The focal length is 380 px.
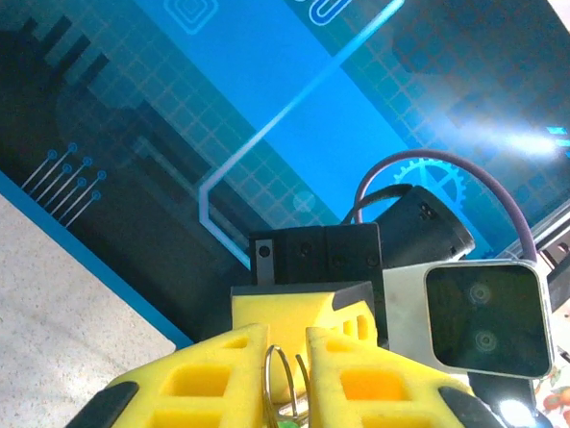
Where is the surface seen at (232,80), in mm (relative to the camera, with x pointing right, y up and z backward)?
(-96, 242, -672)

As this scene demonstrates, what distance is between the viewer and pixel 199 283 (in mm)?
775

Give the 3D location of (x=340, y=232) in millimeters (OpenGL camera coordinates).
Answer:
(26, -8, -173)

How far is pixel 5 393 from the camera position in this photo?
17.24 inches

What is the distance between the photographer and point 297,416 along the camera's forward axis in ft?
0.303

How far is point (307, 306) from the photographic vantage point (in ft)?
0.380

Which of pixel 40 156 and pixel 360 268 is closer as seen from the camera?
pixel 360 268

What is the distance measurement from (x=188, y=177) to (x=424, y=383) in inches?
27.31

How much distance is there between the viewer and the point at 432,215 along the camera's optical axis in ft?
0.753

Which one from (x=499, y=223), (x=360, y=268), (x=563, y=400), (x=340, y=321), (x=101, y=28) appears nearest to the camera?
(x=340, y=321)

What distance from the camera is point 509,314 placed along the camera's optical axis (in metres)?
0.141

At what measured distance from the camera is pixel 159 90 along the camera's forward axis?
0.675 metres

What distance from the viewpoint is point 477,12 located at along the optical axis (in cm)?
65.0

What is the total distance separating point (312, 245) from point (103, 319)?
0.588 m

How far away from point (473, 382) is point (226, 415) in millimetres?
133

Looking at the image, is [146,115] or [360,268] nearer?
[360,268]

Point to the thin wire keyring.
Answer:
(283, 382)

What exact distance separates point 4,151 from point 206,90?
407 millimetres
